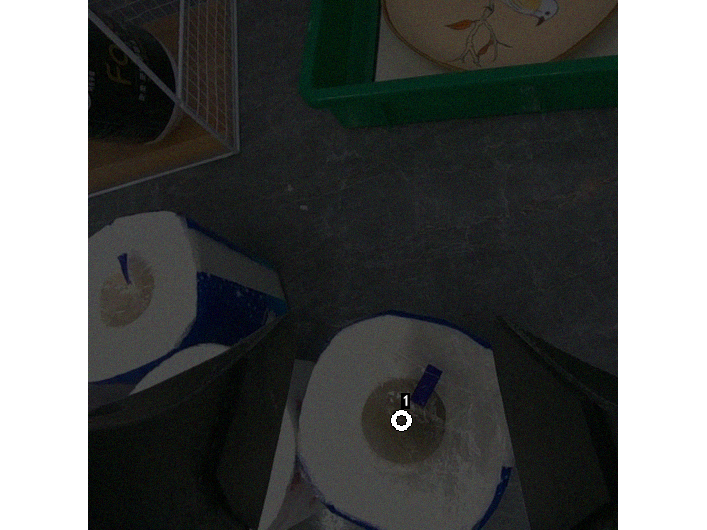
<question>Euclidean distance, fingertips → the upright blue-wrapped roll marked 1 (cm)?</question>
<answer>Around 7 cm.</answer>
